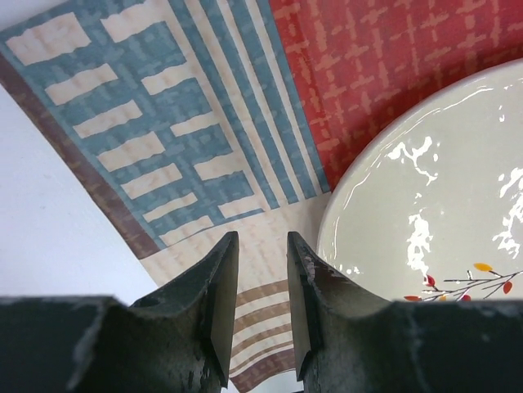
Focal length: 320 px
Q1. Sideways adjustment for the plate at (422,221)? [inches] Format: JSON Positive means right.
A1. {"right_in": 3.7}

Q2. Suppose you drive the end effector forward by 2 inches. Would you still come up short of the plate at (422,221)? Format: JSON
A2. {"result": false}

